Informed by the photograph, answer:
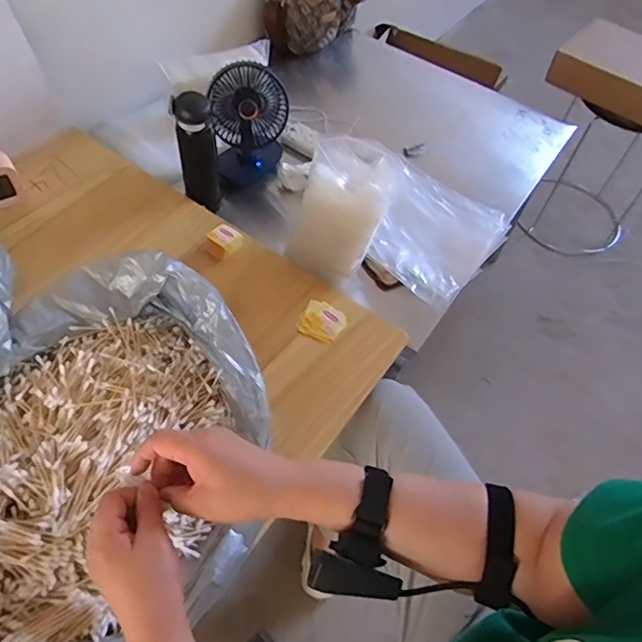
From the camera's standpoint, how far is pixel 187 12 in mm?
1647

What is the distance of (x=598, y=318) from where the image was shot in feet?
5.016

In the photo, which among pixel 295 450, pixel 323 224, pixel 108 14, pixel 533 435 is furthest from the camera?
pixel 108 14

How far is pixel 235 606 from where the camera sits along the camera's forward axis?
1.029 metres

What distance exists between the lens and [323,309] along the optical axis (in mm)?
821

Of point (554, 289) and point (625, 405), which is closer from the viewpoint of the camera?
point (625, 405)

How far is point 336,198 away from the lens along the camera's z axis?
2.485ft

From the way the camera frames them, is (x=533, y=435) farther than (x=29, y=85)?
Yes

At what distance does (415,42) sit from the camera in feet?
5.577

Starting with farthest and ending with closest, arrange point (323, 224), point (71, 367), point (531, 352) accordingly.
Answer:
point (531, 352) → point (323, 224) → point (71, 367)

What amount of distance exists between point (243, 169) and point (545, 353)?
0.972 metres

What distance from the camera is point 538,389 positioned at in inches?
54.41

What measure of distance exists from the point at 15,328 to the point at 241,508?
0.396 m

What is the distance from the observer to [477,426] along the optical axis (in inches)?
49.78

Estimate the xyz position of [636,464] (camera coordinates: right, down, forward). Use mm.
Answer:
(760, 347, 1246)

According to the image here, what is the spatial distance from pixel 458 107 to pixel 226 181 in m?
0.811

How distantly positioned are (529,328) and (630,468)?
17.75 inches

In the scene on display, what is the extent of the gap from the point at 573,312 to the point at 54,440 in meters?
1.439

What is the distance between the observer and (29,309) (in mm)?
640

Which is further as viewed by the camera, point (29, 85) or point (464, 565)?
point (29, 85)

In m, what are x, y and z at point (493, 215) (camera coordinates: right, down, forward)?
(0.350, -0.213, 1.046)

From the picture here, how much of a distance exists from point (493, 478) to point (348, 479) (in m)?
0.852

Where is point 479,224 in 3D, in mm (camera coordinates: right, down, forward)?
(318, -193, 1041)
